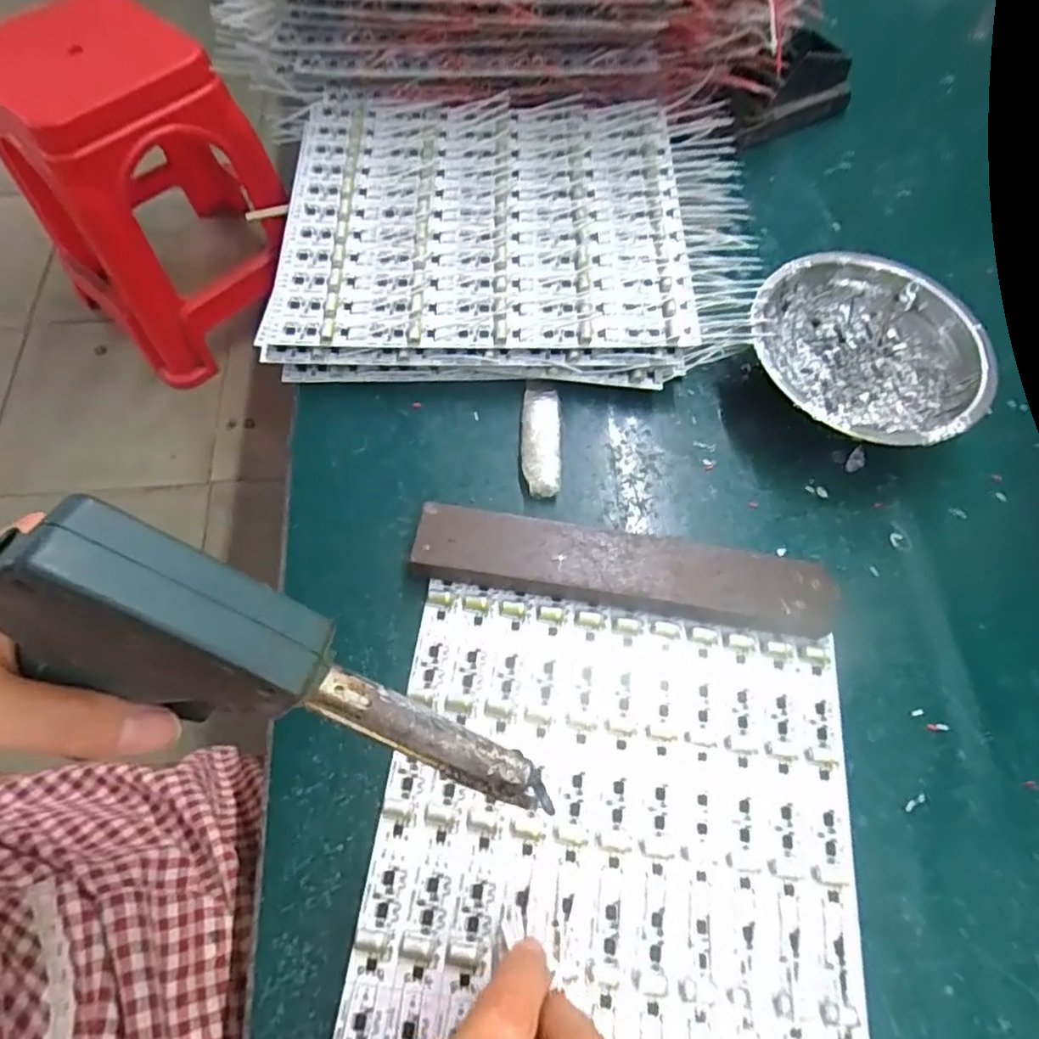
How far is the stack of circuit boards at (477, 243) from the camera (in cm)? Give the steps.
Endpoints: (280, 253), (762, 263)
Actual size ~ 29.3 cm
Apparent size = sqrt((762 - 280)**2 + (263 - 253)**2) = 482 px
Focal length ~ 620 px
Depth = focal length * actual size / apparent size = 620 * 29.3 / 482 = 37.7 cm
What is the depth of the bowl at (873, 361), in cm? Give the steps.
Endpoints: (753, 349), (993, 349)
Actual size ~ 13.5 cm
Apparent size = 993 - 753 = 240 px
Depth = focal length * actual size / apparent size = 620 * 13.5 / 240 = 34.9 cm
